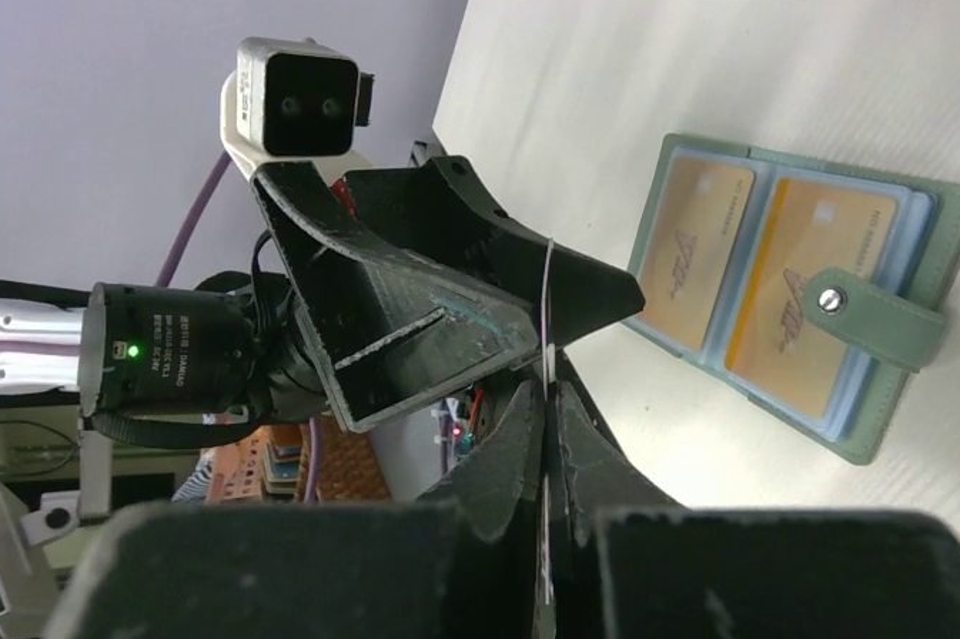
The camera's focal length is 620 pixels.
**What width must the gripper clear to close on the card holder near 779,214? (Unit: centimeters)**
Just about 10.1 centimeters.

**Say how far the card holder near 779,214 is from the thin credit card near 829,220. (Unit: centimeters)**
About 2.4 centimeters, straight-line.

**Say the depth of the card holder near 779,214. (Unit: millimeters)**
254 millimeters, roughly.

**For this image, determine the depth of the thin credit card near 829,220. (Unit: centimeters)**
Depth: 23.4 centimeters.

